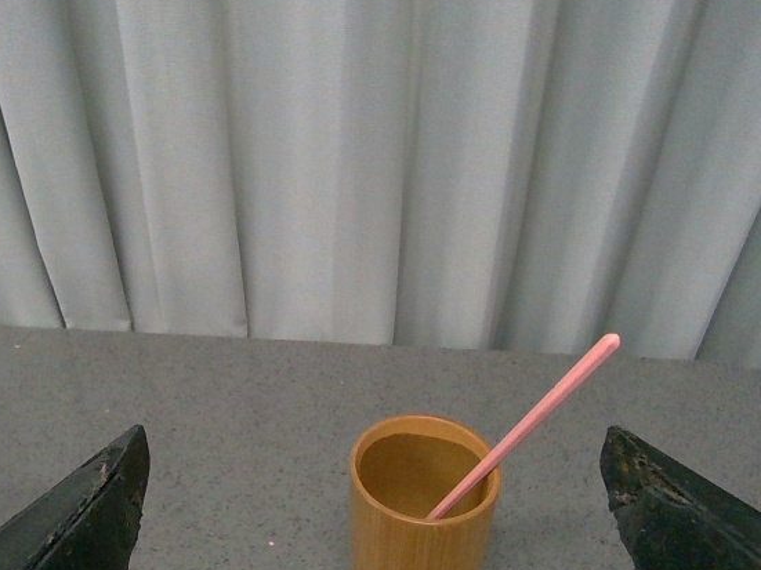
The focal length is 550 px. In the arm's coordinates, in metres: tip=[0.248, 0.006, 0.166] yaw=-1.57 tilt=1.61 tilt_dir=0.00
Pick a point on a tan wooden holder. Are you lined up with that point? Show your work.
Tan wooden holder: pixel (423, 527)
Spot straight below the gripper: below the image
Gap right in the image ~ 0.039 m
Gap up in the image ~ 0.118 m
Image right, in the arm's axes = (cos(yaw), sin(yaw)) = (cos(-1.57), sin(-1.57)) = (0.001, -1.000)
Image up, in the arm's axes = (-sin(yaw), cos(yaw)) = (1.000, 0.001)
Move = gap right * image right + gap up * image up = 0.039 * (0.001, -1.000) + 0.118 * (1.000, 0.001) = (0.118, -0.039) m
Goal = tip + move = (0.248, 0.006) + (0.118, -0.039) = (0.366, -0.033) m
Distance to move = sqrt(0.118**2 + (-0.039)**2) = 0.124 m
Lined up (within 0.02 m)? 0.124 >= 0.02, so no
